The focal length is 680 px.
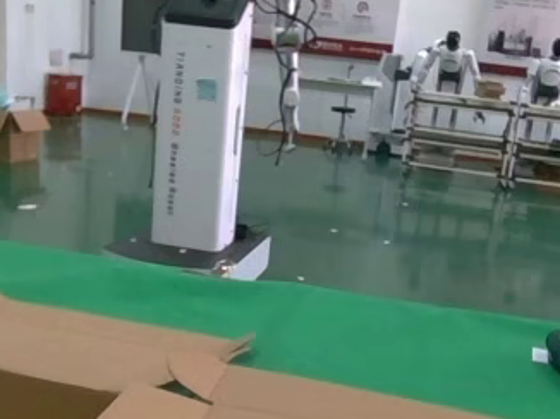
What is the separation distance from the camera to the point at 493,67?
20.793 ft

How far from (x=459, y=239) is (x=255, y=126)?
2734 mm

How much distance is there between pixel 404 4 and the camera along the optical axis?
21.153 feet

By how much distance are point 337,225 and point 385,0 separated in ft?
9.946

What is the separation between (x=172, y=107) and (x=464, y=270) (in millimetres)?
1899

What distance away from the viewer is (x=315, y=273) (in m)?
3.397

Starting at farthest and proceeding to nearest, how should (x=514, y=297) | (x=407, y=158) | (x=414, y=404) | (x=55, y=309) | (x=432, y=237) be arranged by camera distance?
(x=407, y=158)
(x=432, y=237)
(x=514, y=297)
(x=55, y=309)
(x=414, y=404)

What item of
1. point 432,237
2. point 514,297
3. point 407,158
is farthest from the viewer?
point 407,158

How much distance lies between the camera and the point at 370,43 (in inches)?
257.97

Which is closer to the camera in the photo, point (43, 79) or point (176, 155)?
point (176, 155)

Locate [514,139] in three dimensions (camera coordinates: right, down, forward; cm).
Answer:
(202.4, -59.7, 578.2)

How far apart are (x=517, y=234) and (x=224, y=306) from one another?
4.028 m

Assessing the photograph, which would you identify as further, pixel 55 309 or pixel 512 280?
pixel 512 280

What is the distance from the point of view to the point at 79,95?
719.5 centimetres

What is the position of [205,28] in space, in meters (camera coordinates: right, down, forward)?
(-0.263, -0.640, 2.480)

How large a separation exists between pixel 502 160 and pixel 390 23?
1698 mm

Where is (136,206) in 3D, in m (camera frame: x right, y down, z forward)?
(-0.910, -0.009, 4.367)

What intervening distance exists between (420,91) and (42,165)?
126.86 inches

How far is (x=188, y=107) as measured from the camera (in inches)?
100.49

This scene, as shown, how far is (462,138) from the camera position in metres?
6.039

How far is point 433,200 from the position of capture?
512.8 centimetres

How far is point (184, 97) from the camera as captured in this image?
255.1 cm

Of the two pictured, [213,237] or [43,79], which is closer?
[213,237]
